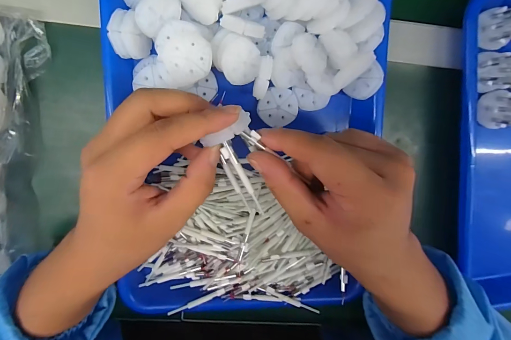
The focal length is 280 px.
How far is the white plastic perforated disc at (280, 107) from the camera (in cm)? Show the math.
Opposite edges: (256, 107), (298, 107)
Actual size ≈ 4.0 cm
Size in the image = 298 − 256 = 42 px
Depth = focal length × actual size ÷ size in the image = 280 × 4.0 ÷ 42 = 26.7 cm
